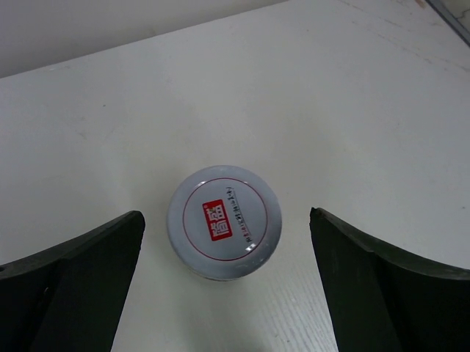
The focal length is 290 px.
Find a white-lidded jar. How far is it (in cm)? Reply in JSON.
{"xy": [224, 222], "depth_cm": 14.8}
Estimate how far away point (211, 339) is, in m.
0.212
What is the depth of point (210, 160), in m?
0.265
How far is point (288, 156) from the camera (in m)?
0.274
